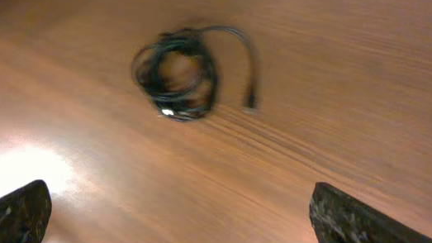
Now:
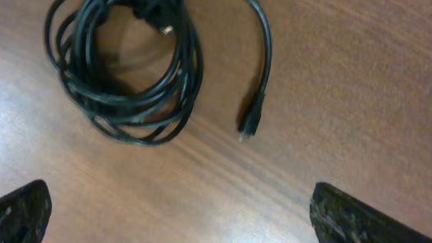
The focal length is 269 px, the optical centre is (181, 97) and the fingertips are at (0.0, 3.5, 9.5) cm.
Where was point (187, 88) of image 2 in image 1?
[210, 86]
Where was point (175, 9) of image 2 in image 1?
[197, 45]
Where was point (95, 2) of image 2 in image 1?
[157, 50]
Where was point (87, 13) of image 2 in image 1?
[153, 57]
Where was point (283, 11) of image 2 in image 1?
[261, 38]
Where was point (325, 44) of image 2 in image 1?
[290, 51]
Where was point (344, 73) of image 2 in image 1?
[305, 65]
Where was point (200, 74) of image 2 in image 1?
[216, 78]
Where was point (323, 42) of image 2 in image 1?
[288, 51]
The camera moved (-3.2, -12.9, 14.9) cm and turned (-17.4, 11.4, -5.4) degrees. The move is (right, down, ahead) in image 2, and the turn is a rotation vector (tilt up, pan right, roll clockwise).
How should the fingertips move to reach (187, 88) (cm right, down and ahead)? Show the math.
Match in image 1: (210, 86)
Lens distortion: small
With the camera's turn undone = (210, 86) rotated by (17.4, -11.4, 5.4) degrees = (161, 1)
Parallax in y = 1 - 88 = -87 px
Pixels from centre = 1 - 97 = -96 px
Depth = (focal length * move down - pixels from centre * move ahead) / parallax = (269 * (-12.9) - (-96) * 14.9) / (-87) = (-3470.1 - (-1430.4)) / (-87) = -2039.7 / (-87) = 23.4 cm
Right of the camera = (x - centre x) * depth / focal length = (187 - 181) * 23.4 / 269 = 0.5 cm
Down from the camera = (y - centre y) * depth / focal length = (88 - 97) * 23.4 / 269 = -0.8 cm
From the fingertips = (right, down, depth) - fingertips = (0.5, -0.8, 23.4) - (0.0, 3.5, 9.5) = (0.5, -4.3, 13.9) cm
If I closed now, would that point be between the fingertips? no
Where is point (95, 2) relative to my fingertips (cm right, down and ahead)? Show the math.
Match in image 1: (157, 50)
Lens distortion: small
With the camera's turn undone = (157, 50) rotated by (17.4, -11.4, 5.4) degrees = (105, -51)
Parallax in y = -51 - 2 = -53 px
Pixels from centre = -51 - 97 = -148 px
Depth = (focal length * move down - pixels from centre * move ahead) / parallax = (269 * (-12.9) - (-148) * 14.9) / (-53) = (-3470.1 - (-2205.2)) / (-53) = -1264.9 / (-53) = 23.9 cm
Right of the camera = (x - centre x) * depth / focal length = (95 - 181) * 23.9 / 269 = -7.6 cm
Down from the camera = (y - centre y) * depth / focal length = (2 - 97) * 23.9 / 269 = -8.4 cm
From the fingertips = (right, down, depth) - fingertips = (-7.6, -8.4, 23.9) - (0.0, 3.5, 9.5) = (-7.6, -11.9, 14.4) cm
If I closed now, would that point be between the fingertips? no
